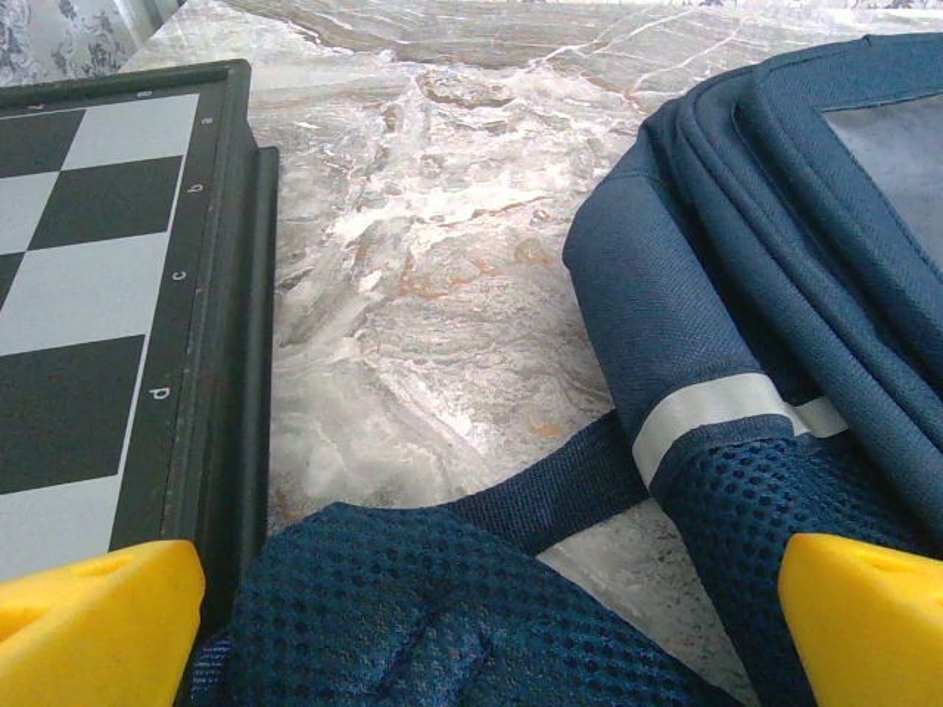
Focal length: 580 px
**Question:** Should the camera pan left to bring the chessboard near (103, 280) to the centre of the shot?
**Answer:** Yes.

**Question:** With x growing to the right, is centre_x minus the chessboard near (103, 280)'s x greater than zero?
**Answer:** Yes.

